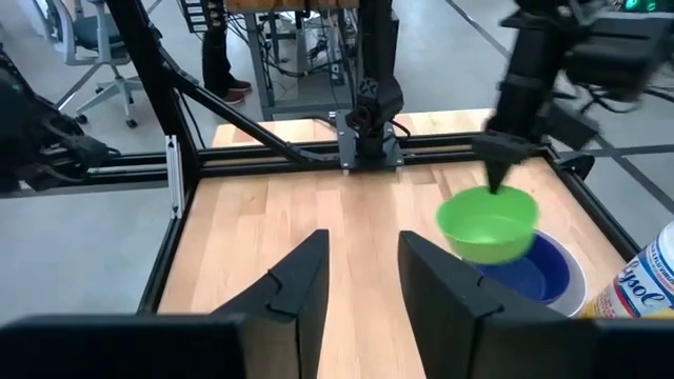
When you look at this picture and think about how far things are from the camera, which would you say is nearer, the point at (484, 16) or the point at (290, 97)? The point at (290, 97)
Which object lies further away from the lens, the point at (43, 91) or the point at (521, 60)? The point at (43, 91)
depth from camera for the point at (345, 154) 69.1 cm
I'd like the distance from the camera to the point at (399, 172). 68.7 cm
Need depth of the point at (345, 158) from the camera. 68.4 cm
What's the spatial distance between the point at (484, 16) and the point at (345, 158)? 383.1 cm
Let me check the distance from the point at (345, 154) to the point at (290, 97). 168.3 cm
